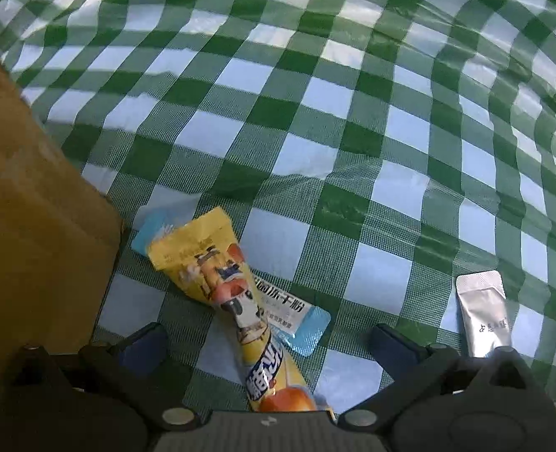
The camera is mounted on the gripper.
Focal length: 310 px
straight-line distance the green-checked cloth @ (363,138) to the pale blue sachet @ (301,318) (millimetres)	115
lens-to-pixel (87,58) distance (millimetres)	208
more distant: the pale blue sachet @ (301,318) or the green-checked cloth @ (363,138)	green-checked cloth
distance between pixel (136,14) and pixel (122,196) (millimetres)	192
